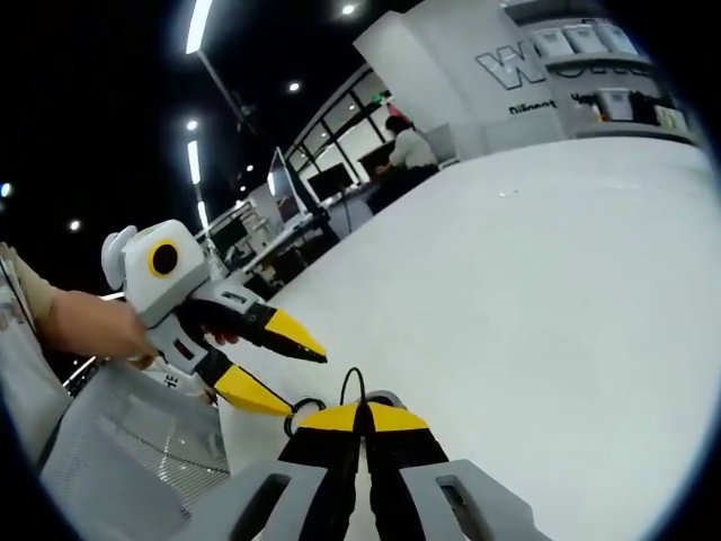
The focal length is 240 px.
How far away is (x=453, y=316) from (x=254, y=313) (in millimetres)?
169

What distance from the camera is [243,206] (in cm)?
459.6

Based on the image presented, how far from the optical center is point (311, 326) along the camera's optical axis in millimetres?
338

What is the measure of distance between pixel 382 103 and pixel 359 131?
654 millimetres

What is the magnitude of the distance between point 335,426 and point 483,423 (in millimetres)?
95

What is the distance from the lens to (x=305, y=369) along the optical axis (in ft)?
0.836

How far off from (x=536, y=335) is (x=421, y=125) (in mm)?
2576

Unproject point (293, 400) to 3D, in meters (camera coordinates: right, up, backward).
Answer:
(-0.072, -0.118, -0.217)

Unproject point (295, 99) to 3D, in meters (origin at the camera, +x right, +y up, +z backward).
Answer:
(-1.012, 2.762, -2.649)

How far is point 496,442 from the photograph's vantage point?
0.098 meters

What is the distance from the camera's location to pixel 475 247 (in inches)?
11.14

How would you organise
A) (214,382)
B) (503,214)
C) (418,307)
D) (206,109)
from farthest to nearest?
(206,109), (503,214), (418,307), (214,382)

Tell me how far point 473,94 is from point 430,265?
7.661 ft

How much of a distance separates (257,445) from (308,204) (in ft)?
2.164

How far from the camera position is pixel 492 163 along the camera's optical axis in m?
0.636

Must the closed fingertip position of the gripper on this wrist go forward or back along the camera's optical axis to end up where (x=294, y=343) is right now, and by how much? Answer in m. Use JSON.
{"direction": "forward", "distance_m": 0.026}

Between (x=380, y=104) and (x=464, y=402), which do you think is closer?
(x=464, y=402)

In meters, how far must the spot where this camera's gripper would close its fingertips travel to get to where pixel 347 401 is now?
0.072

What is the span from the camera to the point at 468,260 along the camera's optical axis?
0.268 metres

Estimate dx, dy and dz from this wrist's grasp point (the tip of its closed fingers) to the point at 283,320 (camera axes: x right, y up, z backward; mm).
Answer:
(-61, 37, -36)

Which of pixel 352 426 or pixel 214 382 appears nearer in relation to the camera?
pixel 352 426

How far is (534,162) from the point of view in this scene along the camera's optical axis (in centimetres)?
45.3

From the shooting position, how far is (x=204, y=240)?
163.27 inches

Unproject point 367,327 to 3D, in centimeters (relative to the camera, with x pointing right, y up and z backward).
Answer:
(0.5, -4.7, -26.5)

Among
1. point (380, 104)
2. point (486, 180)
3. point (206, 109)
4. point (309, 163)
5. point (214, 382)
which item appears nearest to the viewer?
point (214, 382)

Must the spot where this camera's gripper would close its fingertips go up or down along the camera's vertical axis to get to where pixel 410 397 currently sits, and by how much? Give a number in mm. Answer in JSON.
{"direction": "down", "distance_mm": 21}

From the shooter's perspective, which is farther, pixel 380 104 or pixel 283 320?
pixel 380 104
